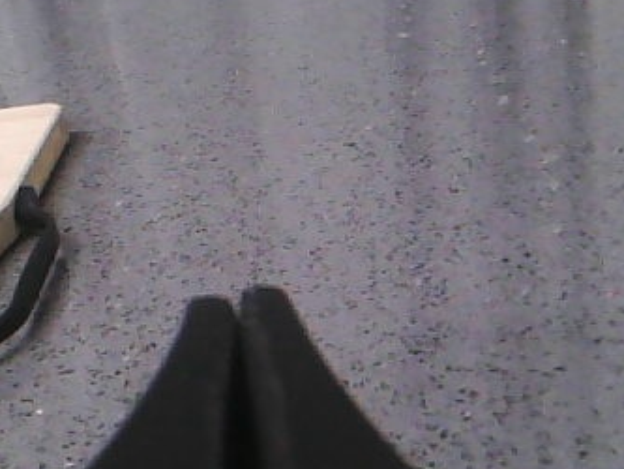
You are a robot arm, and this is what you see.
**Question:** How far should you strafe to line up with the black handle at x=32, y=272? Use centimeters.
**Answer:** Left by 6.9 centimeters

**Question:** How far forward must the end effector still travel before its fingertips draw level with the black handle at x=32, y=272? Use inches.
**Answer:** 6.7 inches

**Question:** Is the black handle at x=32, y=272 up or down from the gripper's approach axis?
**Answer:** Down

